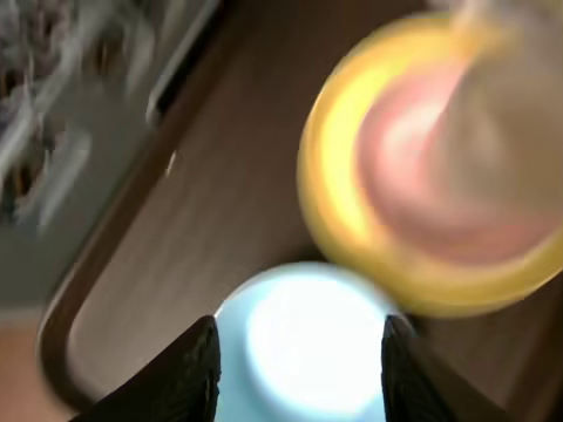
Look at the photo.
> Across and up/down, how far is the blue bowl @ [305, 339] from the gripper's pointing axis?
0.6 centimetres to the right / 10.5 centimetres down.
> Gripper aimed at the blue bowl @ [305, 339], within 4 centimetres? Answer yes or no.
No.
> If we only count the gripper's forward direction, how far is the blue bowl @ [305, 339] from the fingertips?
About 11.5 centimetres.
